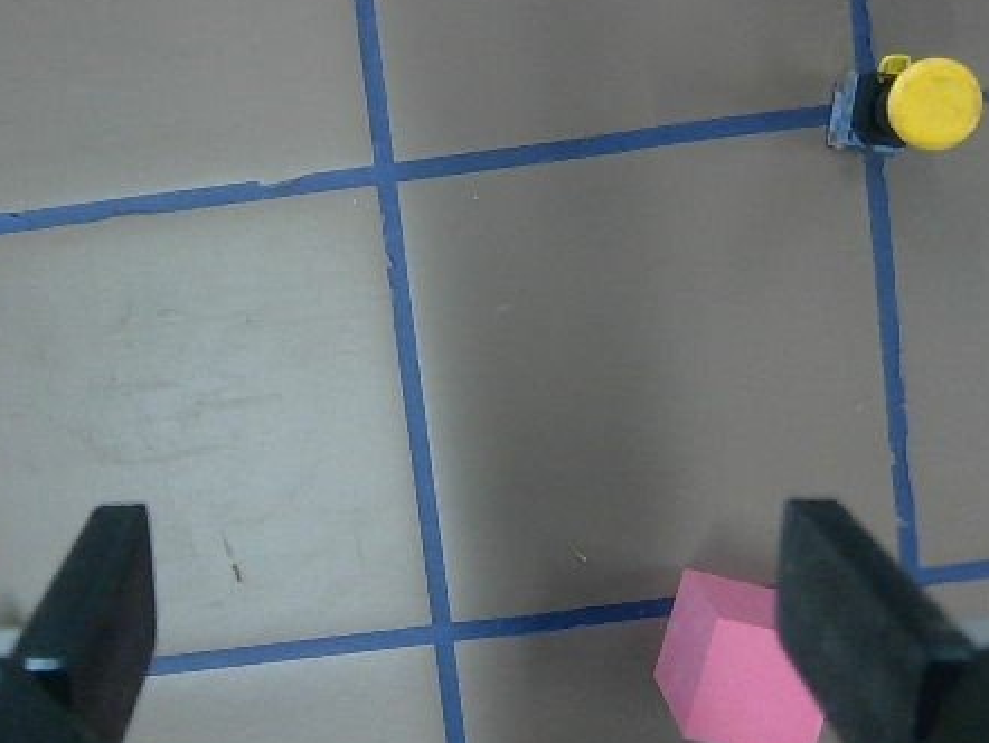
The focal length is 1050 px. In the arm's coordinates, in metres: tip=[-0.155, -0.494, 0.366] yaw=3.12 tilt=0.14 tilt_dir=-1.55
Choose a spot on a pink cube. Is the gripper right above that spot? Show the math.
Pink cube: pixel (732, 685)
Where the gripper would land: (435, 297)
Gap right in the picture: about 0.132 m
Gap up in the picture: about -0.172 m
Picture right, in the arm's axes = (cos(yaw), sin(yaw)) = (cos(3.12), sin(3.12)) = (-1.000, 0.022)
Picture up, in the arm's axes = (-sin(yaw), cos(yaw)) = (-0.022, -1.000)
Move = gap right * picture right + gap up * picture up = 0.132 * (-1.000, 0.022) + (-0.172) * (-0.022, -1.000) = (-0.128, 0.175) m
Goal = tip + move = (-0.155, -0.494) + (-0.128, 0.175) = (-0.283, -0.319) m
Distance to move = sqrt((-0.128)^2 + 0.175^2) = 0.217 m
Lined up (within 0.02 m)? 0.217 >= 0.02, so no
